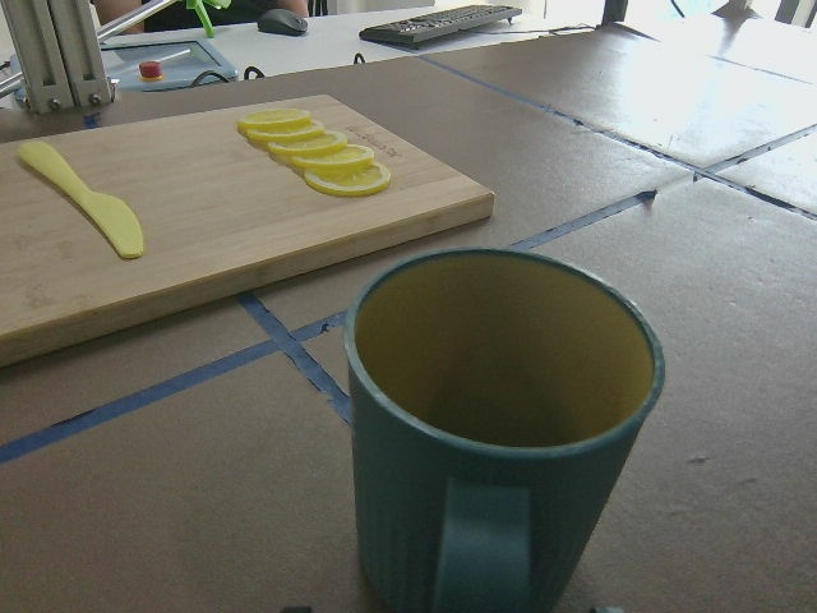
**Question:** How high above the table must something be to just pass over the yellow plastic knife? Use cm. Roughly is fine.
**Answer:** 2 centimetres.

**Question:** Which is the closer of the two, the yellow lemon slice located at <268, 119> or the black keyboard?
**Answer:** The yellow lemon slice.

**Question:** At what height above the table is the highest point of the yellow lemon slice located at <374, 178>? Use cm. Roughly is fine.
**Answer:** 2 centimetres.

